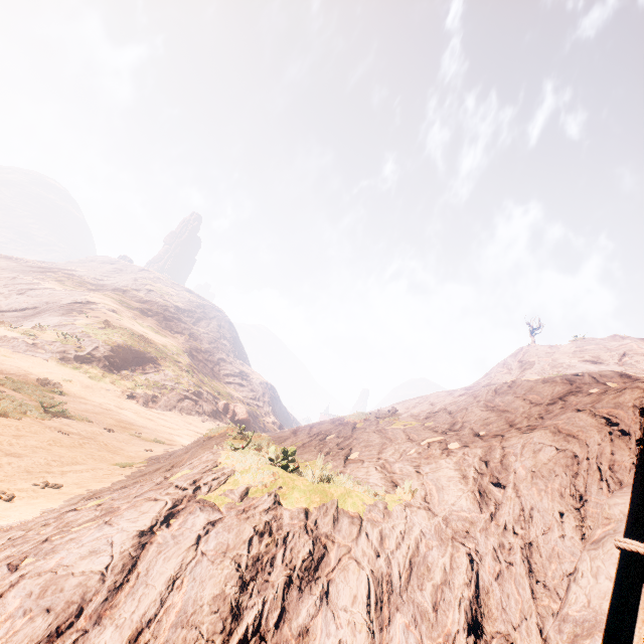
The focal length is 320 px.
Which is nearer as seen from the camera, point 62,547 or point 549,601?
point 62,547

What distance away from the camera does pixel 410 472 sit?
6883 millimetres

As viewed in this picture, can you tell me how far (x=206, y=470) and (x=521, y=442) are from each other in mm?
6494

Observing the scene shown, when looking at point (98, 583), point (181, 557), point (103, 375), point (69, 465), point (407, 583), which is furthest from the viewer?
point (103, 375)

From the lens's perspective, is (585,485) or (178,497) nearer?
(178,497)

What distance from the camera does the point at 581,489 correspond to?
5594 millimetres

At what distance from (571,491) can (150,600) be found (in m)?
6.56

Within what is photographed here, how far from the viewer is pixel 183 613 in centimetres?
330

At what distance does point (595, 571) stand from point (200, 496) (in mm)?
5401

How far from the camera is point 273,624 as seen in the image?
11.5ft

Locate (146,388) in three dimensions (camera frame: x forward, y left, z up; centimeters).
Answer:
(3064, 1671, -637)

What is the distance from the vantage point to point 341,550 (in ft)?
14.6

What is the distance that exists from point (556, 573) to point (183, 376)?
3905 cm

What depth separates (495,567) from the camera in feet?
16.3

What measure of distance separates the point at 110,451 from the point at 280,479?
11078mm

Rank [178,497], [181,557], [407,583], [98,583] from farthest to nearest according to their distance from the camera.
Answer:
[178,497] → [407,583] → [181,557] → [98,583]

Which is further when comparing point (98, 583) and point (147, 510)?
point (147, 510)

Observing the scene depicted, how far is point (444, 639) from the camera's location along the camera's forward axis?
4.08 meters

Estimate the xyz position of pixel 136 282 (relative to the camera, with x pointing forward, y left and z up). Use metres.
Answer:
(67.56, 38.95, 8.34)

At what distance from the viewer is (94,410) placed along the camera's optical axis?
19641 millimetres

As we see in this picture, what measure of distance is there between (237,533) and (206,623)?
98 centimetres

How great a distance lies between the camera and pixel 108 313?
42219 mm

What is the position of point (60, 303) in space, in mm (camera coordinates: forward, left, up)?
(40875, 33147, 2363)
